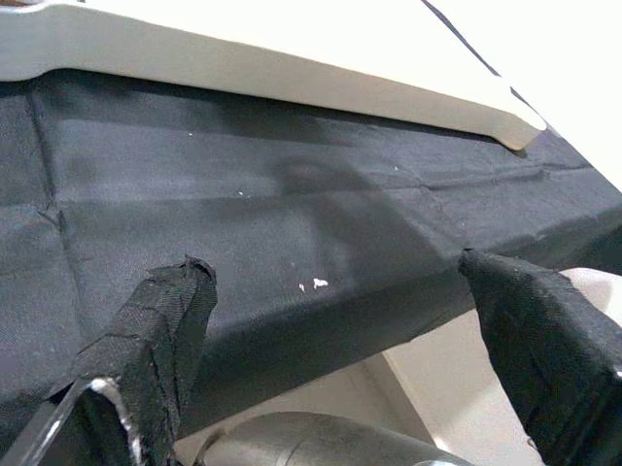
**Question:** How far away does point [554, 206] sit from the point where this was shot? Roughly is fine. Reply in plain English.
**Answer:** Its depth is about 0.43 m.

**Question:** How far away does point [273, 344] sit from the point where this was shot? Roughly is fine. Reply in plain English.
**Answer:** Its depth is about 0.19 m.

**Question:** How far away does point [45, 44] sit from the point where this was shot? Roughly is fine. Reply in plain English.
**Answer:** Its depth is about 0.18 m.

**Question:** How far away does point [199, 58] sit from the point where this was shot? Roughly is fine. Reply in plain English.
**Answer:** Its depth is about 0.23 m.

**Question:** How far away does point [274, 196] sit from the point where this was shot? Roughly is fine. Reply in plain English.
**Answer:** Its depth is about 0.22 m.

